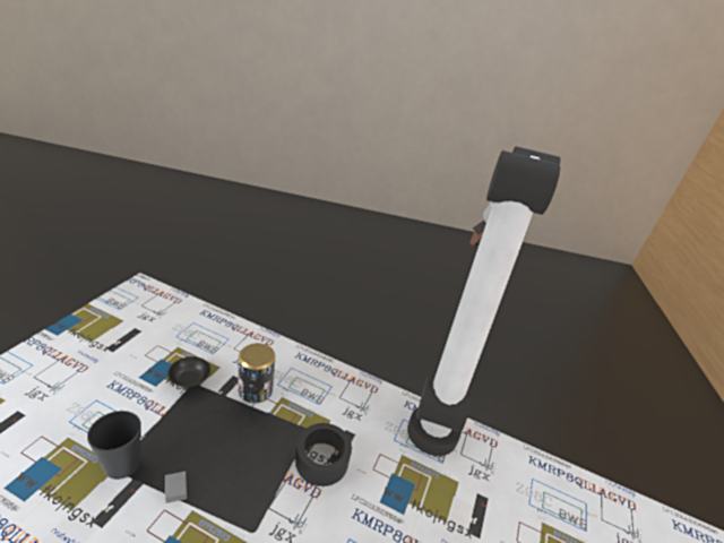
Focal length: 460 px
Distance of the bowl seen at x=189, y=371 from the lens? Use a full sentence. The estimated depth of the bowl seen at x=189, y=371 from the camera is 39 inches.
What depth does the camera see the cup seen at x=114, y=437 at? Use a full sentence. The cup seen at x=114, y=437 appears at a camera distance of 32 inches.
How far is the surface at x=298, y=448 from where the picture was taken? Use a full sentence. The depth of the surface at x=298, y=448 is 33 inches.
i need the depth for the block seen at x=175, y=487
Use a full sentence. The camera is separated from the block seen at x=175, y=487 by 30 inches.
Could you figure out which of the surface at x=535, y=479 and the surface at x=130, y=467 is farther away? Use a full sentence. Of the surface at x=535, y=479 and the surface at x=130, y=467, the more remote from the camera is the surface at x=535, y=479.
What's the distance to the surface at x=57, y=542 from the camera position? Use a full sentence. The camera sees the surface at x=57, y=542 at a depth of 27 inches.
